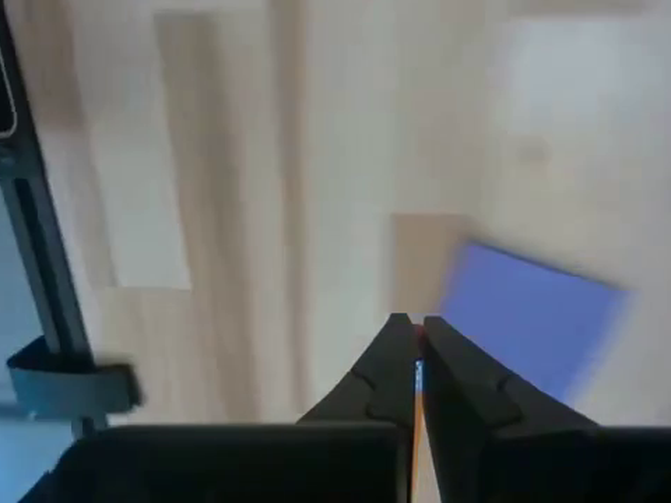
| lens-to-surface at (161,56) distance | 6.9 inches |
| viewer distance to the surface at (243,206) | 7.5 inches |
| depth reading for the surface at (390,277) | 7.6 inches |
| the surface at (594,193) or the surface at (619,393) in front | The surface at (594,193) |
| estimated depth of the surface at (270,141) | 7.1 inches |
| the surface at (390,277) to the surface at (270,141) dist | 2.9 inches |
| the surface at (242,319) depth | 8.3 inches |
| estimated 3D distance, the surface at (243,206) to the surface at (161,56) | 2.5 inches |
